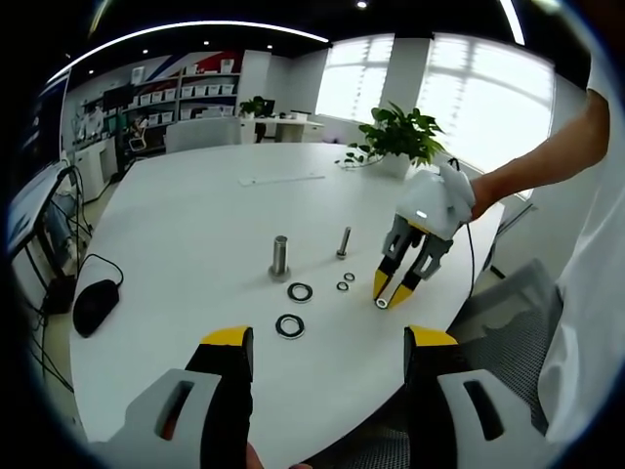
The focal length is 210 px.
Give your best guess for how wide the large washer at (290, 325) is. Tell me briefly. For the large washer at (290, 325), the width is 1.4 inches.
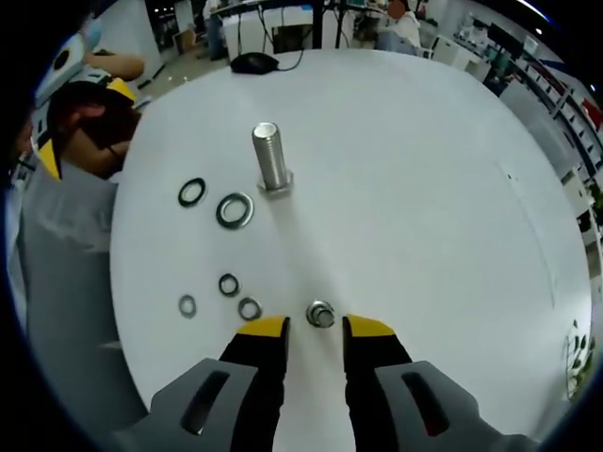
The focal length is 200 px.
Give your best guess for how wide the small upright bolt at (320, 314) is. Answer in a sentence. For the small upright bolt at (320, 314), the width is 0.8 inches.
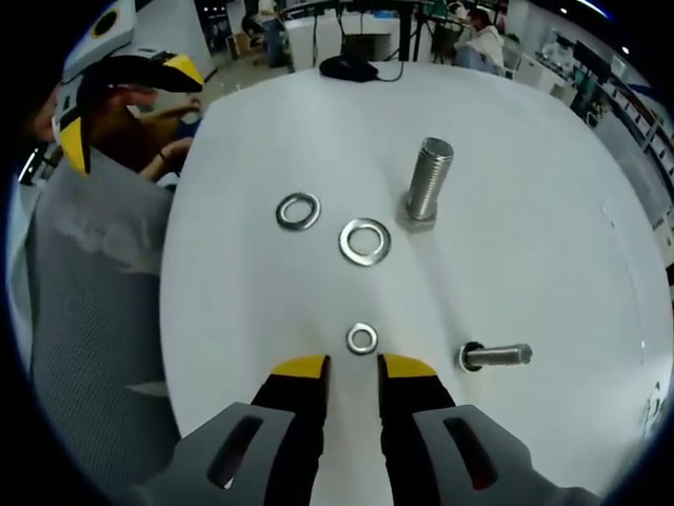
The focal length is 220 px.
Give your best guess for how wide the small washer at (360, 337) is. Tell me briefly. For the small washer at (360, 337), the width is 0.7 inches.
